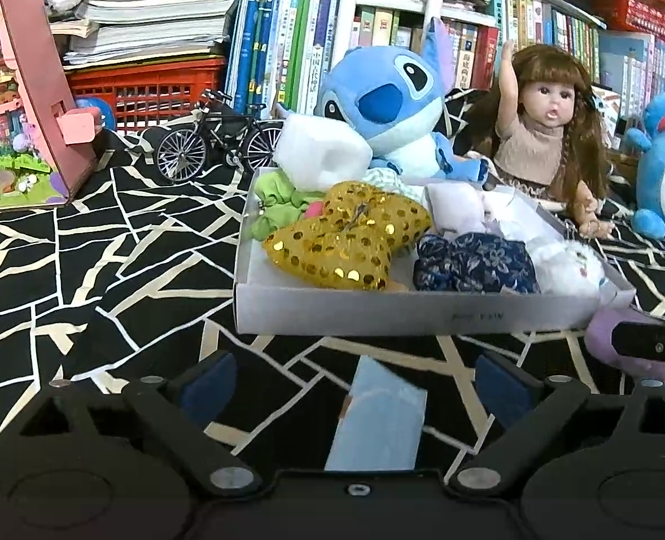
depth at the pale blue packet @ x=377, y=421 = 7 inches.
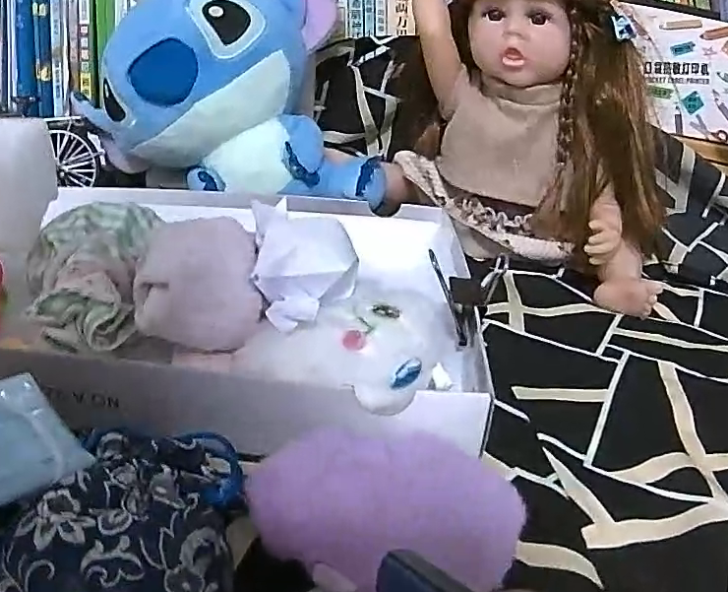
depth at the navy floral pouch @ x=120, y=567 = 6 inches.
